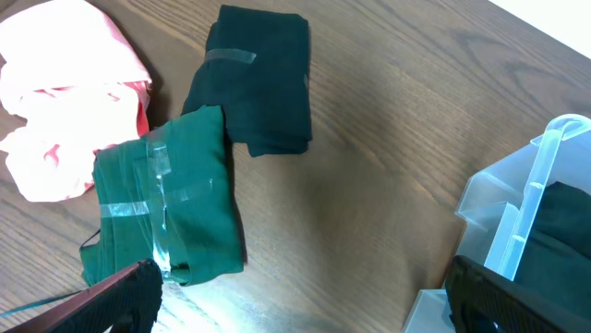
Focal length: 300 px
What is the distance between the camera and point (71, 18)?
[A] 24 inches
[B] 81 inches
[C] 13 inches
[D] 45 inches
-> [C]
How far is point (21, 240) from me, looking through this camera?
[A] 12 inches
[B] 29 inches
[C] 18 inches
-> [A]
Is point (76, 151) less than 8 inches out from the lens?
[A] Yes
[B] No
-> [B]
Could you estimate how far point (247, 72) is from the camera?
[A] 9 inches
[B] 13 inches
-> [B]
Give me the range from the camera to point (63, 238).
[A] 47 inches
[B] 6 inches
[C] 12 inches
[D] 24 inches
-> [C]
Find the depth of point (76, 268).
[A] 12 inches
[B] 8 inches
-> [A]
